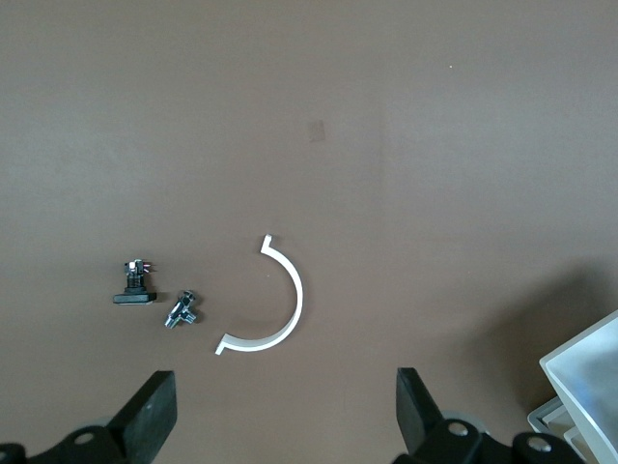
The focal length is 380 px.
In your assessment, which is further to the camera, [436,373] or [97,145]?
[436,373]

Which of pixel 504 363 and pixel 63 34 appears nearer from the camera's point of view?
pixel 63 34

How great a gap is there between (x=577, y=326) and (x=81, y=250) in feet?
2.536

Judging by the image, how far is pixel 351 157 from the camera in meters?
0.545

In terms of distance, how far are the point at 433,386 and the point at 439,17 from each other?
1.810 ft

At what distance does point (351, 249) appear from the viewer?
56.2 cm

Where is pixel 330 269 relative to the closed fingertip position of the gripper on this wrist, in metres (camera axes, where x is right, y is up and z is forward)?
(0.038, 0.013, 0.401)

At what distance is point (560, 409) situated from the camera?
0.580 metres

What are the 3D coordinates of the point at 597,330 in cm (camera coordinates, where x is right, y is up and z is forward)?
(32.2, -10.6, 41.9)

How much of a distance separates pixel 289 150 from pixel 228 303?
0.245 metres

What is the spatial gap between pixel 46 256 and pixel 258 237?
1.030ft

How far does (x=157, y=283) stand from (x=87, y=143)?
0.224m

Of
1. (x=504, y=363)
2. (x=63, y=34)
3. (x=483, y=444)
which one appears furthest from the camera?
(x=504, y=363)

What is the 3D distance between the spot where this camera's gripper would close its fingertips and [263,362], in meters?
0.441

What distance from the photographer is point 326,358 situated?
582mm

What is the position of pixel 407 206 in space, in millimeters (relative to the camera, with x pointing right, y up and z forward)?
(143, 44, 557)

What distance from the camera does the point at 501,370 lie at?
59.4cm

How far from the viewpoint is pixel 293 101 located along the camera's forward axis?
53.3cm

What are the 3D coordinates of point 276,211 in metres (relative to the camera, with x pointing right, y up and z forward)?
(-0.052, 0.037, 0.551)

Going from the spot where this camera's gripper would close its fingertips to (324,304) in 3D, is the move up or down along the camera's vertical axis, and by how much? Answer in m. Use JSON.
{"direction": "down", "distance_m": 0.042}

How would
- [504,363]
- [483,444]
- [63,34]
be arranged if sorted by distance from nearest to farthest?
[483,444]
[63,34]
[504,363]

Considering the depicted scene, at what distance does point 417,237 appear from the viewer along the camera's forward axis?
563 mm

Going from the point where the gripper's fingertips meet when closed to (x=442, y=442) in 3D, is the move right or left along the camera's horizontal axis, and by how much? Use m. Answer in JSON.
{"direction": "right", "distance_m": 0.045}

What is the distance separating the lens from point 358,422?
598mm

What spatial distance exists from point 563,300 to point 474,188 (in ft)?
0.755

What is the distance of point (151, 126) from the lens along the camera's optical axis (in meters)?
0.530

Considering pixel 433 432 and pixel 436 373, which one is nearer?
pixel 433 432
